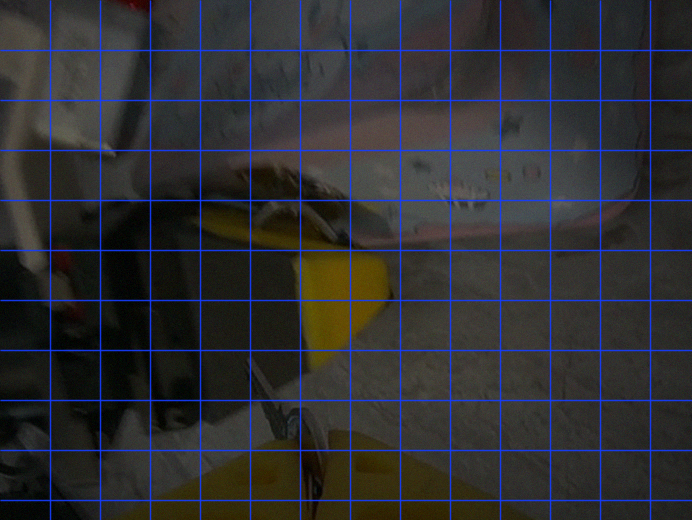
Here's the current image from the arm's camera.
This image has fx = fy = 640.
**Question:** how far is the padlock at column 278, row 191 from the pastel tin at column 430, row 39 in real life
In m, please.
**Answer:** ~0.082 metres.

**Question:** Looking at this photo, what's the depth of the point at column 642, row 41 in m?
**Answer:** ~0.177 metres.

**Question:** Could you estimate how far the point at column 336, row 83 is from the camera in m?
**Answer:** ~0.167 metres.

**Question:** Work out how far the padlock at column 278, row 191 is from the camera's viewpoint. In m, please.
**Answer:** ~0.208 metres.

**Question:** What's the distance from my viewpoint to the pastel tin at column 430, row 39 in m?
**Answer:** ~0.142 metres.

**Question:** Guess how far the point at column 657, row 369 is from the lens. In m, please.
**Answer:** ~0.173 metres.

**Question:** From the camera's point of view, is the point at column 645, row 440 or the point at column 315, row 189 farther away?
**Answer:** The point at column 315, row 189.

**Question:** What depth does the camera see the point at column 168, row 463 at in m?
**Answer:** ~0.352 metres.

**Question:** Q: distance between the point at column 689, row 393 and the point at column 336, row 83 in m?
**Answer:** ~0.120 metres.

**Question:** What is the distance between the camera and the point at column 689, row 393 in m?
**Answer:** ~0.166 metres.

